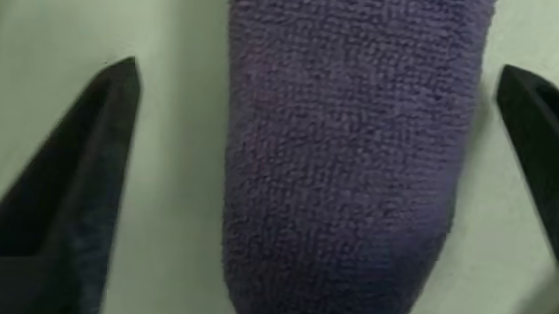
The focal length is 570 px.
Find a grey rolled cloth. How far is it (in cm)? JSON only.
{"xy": [365, 72], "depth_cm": 9.1}
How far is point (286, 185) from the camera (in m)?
0.095
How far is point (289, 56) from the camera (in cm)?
9.2
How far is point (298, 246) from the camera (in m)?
0.094
